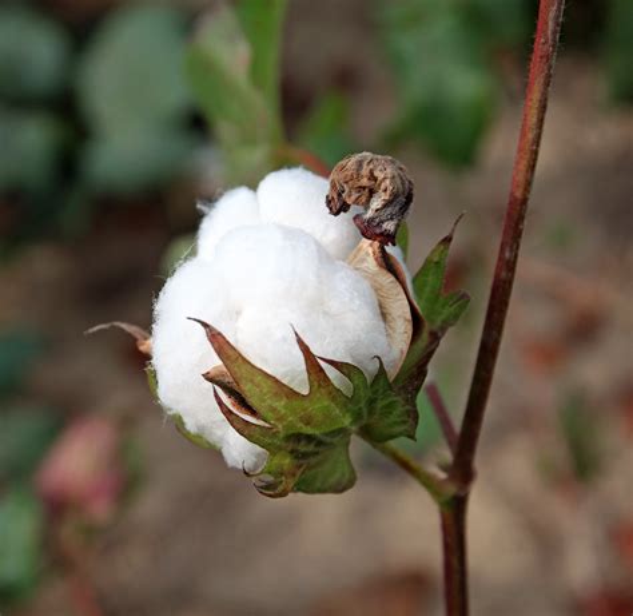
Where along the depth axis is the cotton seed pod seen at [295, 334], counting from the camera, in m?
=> approximately 0.351 meters
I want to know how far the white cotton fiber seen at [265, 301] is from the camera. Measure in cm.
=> approximately 35.7 centimeters
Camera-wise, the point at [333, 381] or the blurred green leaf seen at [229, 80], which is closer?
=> the point at [333, 381]
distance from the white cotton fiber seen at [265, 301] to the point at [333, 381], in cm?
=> approximately 2.2 centimeters
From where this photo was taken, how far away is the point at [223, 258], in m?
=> approximately 0.365 meters
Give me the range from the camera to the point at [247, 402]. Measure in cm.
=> approximately 35.7 centimeters
